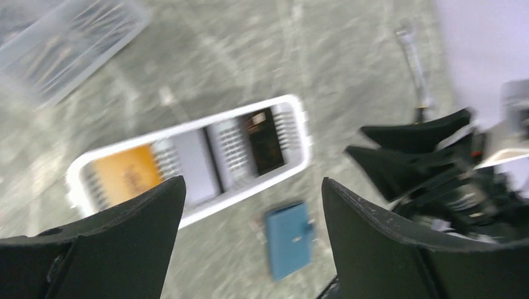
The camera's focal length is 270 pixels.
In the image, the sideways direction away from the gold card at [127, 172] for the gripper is right.
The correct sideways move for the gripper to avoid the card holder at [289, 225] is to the left.
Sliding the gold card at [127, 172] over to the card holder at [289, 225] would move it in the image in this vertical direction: down.
